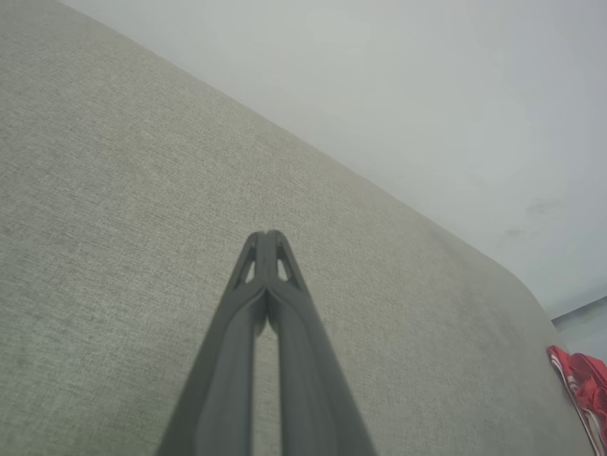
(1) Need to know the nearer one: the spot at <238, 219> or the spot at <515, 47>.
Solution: spot at <238, 219>
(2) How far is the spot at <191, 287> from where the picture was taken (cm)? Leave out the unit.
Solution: 20.2
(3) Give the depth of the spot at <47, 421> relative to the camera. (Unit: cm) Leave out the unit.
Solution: 12.9
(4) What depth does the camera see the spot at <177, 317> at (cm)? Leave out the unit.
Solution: 18.7
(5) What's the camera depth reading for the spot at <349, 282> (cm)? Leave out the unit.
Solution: 29.6
